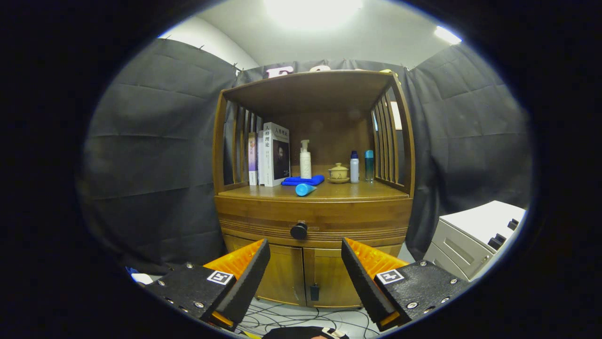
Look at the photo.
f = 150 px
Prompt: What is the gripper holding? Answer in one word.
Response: Nothing

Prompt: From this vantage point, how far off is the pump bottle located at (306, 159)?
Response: 0.607 m

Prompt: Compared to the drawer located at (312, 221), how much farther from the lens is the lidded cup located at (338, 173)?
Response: 0.215 m

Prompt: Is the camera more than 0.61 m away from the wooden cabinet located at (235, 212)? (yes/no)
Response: No

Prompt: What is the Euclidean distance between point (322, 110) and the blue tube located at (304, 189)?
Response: 0.481 m

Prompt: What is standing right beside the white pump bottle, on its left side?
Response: Upright books

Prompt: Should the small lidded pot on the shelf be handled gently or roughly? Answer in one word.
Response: Gently

